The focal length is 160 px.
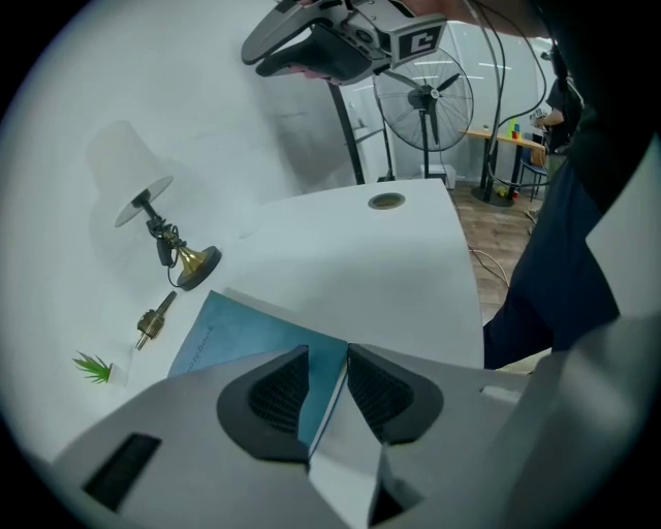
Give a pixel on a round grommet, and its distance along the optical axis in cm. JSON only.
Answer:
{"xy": [386, 201], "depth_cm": 26.2}

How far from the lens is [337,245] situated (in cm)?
22.2

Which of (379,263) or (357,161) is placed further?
(357,161)

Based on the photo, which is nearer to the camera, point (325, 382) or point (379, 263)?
point (325, 382)

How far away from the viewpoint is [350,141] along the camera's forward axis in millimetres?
542

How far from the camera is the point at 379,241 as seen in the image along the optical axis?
0.659ft

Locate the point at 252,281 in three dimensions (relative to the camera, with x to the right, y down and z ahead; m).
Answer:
(-0.120, 0.026, 0.229)

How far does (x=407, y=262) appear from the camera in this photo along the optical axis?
0.164 m

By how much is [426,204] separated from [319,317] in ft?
0.794

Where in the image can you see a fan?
(422, 98)

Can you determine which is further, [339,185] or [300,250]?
[339,185]

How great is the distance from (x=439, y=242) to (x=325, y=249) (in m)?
0.151

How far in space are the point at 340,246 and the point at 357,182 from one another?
0.606 m

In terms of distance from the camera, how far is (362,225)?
0.774 feet

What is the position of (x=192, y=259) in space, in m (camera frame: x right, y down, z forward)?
(-0.308, -0.011, 0.286)

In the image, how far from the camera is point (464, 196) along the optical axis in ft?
4.478

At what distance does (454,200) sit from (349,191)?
1736mm

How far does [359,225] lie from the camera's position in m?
0.237

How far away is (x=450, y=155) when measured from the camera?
1.390 meters
